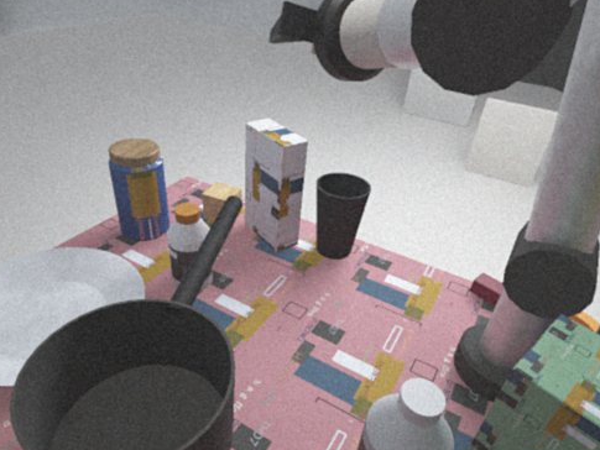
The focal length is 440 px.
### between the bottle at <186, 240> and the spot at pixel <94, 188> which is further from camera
spot at pixel <94, 188>

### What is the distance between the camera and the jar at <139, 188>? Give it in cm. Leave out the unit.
59.6

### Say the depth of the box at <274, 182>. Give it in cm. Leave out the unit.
60.3

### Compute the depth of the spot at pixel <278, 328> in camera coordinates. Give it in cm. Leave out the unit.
52.6

